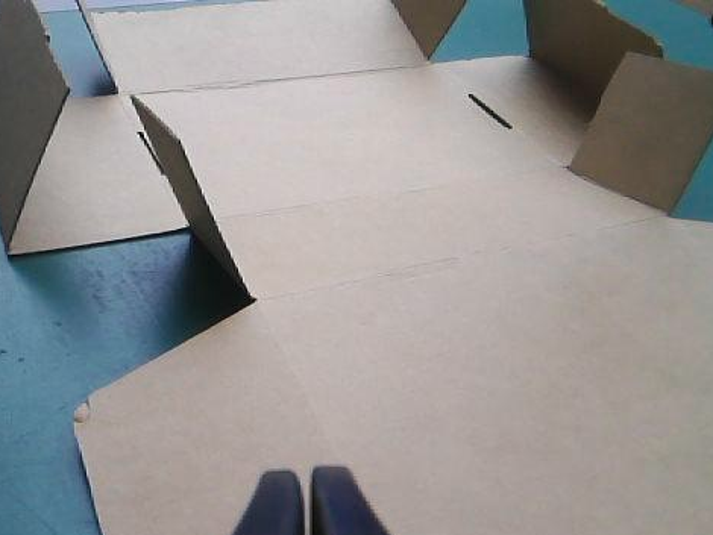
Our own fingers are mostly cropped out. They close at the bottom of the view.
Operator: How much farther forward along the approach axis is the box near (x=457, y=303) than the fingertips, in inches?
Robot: Estimated 11.8 inches.
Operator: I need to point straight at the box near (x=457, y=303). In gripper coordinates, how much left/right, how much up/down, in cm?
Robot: You'd move 9.1 centimetres to the right and 6.7 centimetres down.
